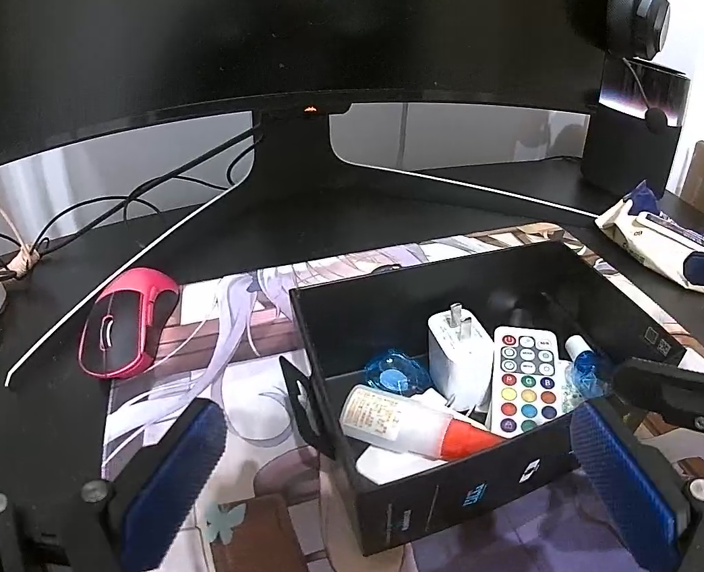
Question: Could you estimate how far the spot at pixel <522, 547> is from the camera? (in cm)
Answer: 15.6

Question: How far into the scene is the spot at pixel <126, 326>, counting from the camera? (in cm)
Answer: 24.9

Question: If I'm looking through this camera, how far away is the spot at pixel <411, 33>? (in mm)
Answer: 273

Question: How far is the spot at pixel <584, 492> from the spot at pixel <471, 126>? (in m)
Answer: 0.509

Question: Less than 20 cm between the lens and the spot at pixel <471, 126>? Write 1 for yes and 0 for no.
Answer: 0

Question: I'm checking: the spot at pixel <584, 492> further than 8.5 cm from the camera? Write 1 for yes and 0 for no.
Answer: 1

